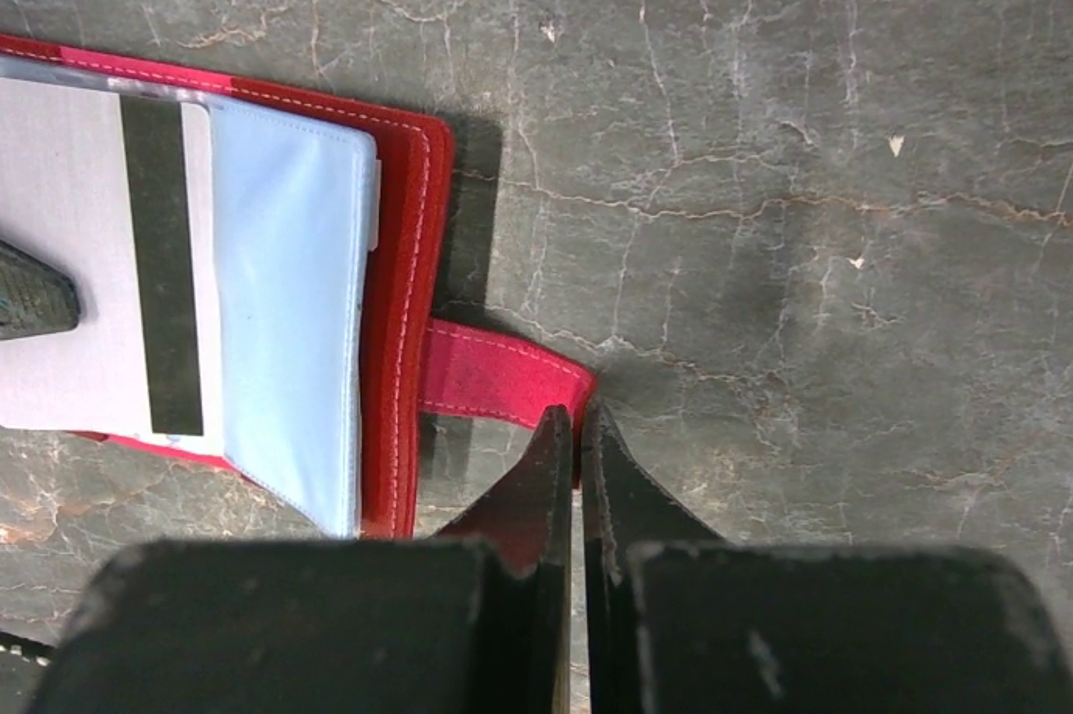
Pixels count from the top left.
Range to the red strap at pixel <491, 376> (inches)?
6.3
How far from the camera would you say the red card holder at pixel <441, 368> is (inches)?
6.3
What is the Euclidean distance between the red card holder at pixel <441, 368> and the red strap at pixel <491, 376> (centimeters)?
1.2
